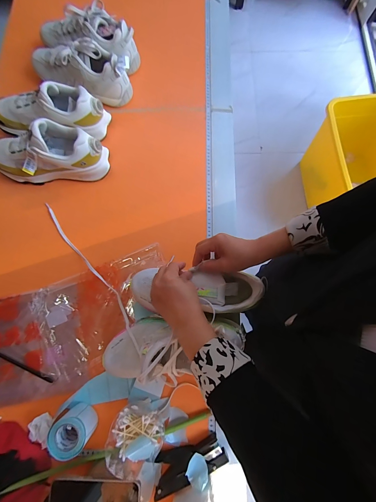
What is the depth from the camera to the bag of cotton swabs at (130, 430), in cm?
44.9
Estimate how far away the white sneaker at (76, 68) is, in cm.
59.7
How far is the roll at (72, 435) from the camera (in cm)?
45.4
